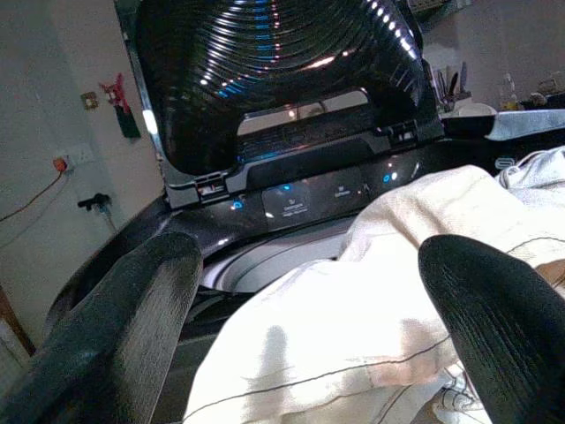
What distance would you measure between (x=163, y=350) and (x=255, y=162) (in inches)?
20.91

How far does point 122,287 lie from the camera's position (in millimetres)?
70

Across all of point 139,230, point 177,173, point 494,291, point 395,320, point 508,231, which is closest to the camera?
point 494,291

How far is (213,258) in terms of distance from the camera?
61.1 cm

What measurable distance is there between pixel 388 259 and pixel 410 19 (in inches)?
19.82

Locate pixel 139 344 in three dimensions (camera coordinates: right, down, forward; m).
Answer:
(-0.027, 0.025, 0.067)

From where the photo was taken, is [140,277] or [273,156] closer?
[140,277]

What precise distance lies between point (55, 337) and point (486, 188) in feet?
0.63

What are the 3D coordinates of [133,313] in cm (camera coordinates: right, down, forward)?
(-2.8, 1.8, 6.5)

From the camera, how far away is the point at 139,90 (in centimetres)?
54.5

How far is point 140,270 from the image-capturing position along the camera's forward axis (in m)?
0.08

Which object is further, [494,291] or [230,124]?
[230,124]

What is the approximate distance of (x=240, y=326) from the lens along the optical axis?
20.8 centimetres

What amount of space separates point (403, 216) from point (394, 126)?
41.4 cm

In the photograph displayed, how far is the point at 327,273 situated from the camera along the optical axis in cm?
23.1

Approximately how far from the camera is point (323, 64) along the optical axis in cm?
54.0

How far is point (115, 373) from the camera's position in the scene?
60 mm

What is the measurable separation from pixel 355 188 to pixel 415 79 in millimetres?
201

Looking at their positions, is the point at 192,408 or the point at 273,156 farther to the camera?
the point at 273,156

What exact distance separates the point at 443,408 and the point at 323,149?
1.526 feet

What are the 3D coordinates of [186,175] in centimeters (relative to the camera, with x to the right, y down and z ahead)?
(-16.1, -6.3, 58.6)

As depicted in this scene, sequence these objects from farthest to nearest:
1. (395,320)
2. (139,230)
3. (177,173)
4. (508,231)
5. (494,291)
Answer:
(177,173)
(139,230)
(395,320)
(508,231)
(494,291)

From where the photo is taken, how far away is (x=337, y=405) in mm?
167
